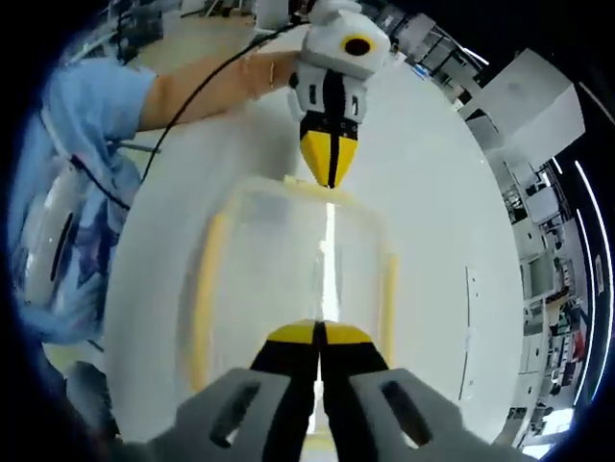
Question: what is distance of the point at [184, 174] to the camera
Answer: That's 20.0 cm.

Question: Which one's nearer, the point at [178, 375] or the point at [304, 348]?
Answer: It's the point at [304, 348].

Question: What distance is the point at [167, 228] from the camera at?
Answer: That's 17.1 cm.

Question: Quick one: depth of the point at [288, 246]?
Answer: The point at [288, 246] sits about 21.9 cm away.

